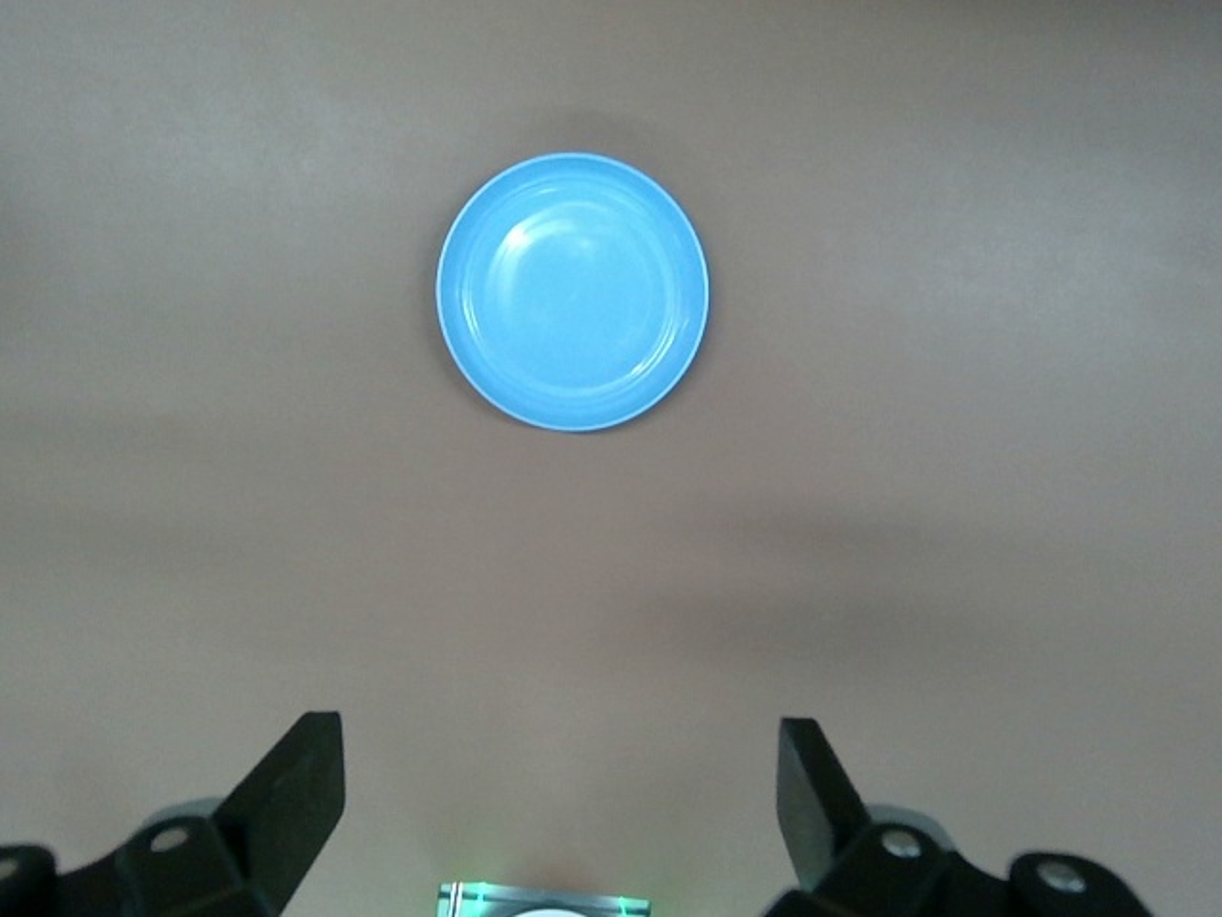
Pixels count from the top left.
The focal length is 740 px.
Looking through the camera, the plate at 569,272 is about 55.4 centimeters away.
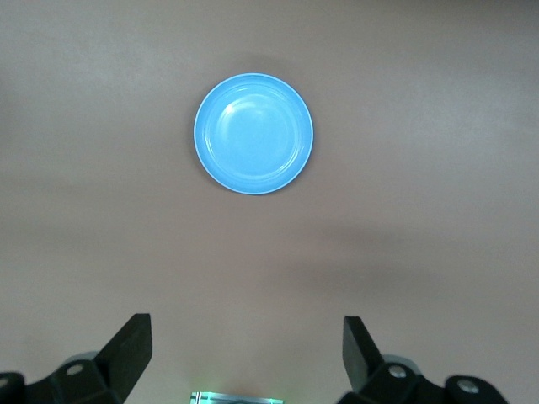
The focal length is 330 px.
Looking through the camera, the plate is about 55.7 centimeters away.
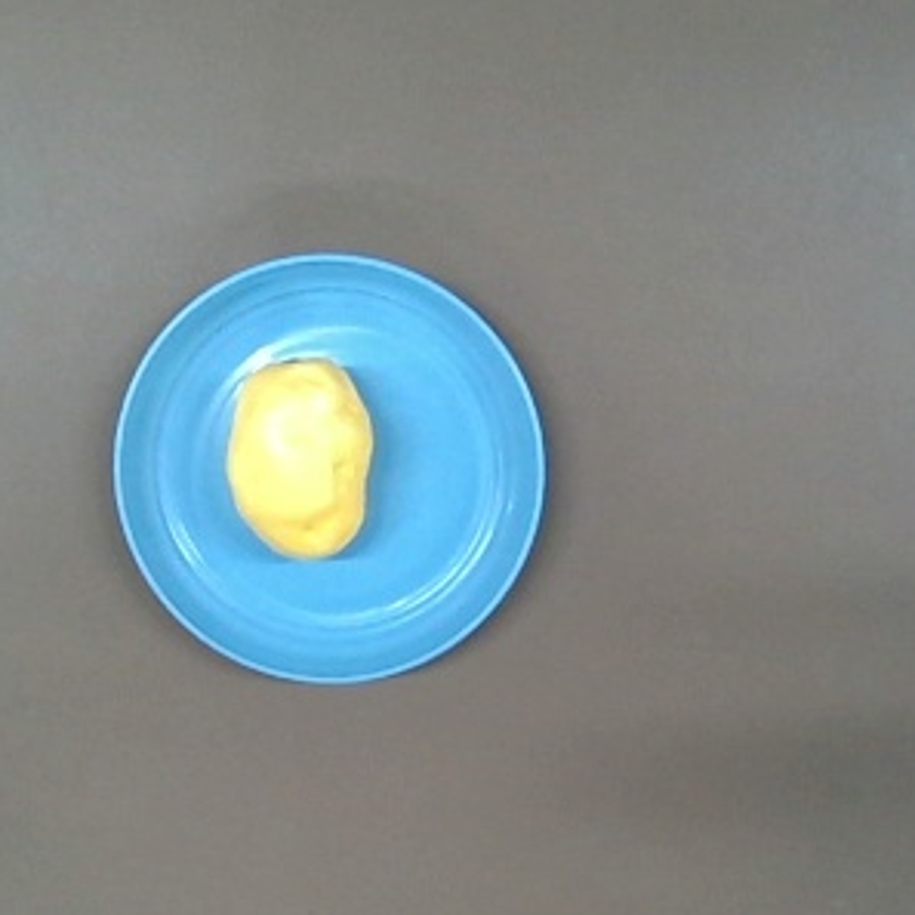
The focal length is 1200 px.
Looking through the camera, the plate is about 57.7 centimeters away.
